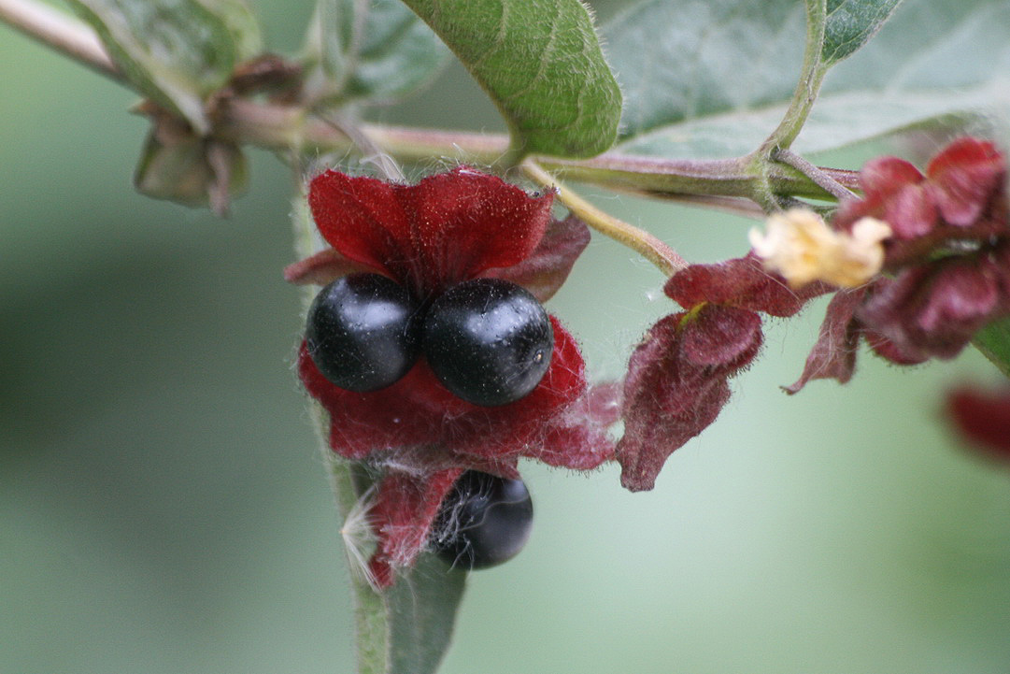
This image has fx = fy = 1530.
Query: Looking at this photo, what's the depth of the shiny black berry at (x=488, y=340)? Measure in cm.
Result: About 10 cm
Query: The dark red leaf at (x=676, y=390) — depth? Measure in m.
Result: About 0.11 m
